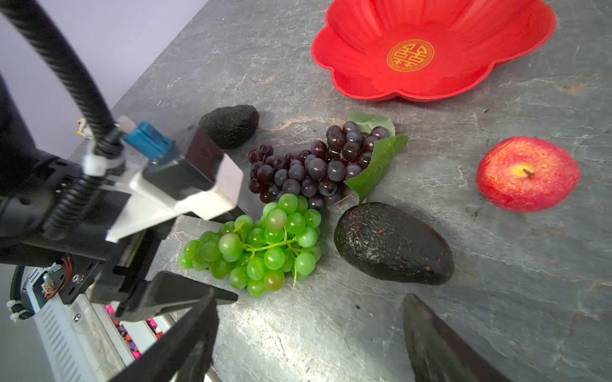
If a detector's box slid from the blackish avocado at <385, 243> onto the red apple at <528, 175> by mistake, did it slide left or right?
right
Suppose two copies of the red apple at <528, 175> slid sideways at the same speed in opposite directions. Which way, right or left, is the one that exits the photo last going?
left
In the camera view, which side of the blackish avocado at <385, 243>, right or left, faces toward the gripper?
left
